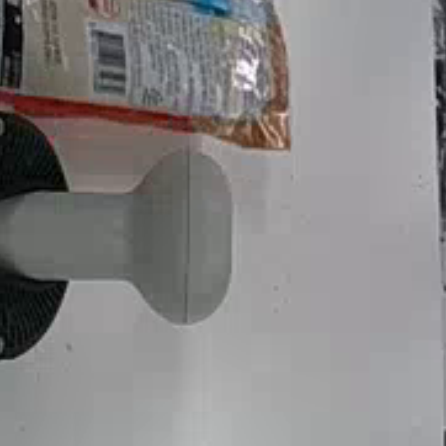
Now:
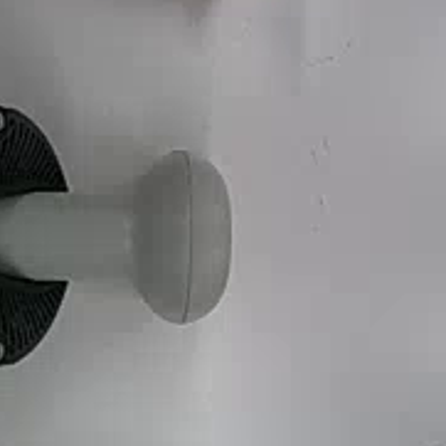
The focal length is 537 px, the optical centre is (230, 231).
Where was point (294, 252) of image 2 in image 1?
[262, 374]
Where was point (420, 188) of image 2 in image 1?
[372, 303]
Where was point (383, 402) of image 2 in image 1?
out of view
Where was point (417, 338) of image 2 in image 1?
[378, 436]
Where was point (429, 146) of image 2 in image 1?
[378, 265]
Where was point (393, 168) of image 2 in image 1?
[346, 290]
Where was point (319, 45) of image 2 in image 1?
[276, 199]
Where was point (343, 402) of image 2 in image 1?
out of view
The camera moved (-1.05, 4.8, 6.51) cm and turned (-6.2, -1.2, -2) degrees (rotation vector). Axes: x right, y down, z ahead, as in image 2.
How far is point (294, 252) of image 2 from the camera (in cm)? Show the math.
In image 1: (262, 374)
Lens distortion: small
Corrected for the turn = (262, 374) rotated by (6.2, 1.2, 2) degrees = (269, 315)
Disparity in y = 315 - 252 = 63 px
Pixels from centre = 315 - 231 = 84 px
Depth = (focal length * move down - pixels from centre * move ahead) / disparity = (537 * 4.8 - 84 * 6.51) / 63 = (2577.6 - 546.84) / 63 = 2030.76 / 63 = 32.2 cm
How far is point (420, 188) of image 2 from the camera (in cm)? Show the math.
In image 1: (372, 303)
Lens distortion: small
Corrected for the turn = (372, 303) rotated by (6.2, 1.2, 2) degrees = (381, 250)
Disparity in y = 250 - 188 = 62 px
Pixels from centre = 250 - 231 = 19 px
Depth = (focal length * move down - pixels from centre * move ahead) / disparity = (537 * 4.8 - 19 * 6.51) / 62 = (2577.6 - 123.69) / 62 = 2453.91 / 62 = 39.6 cm
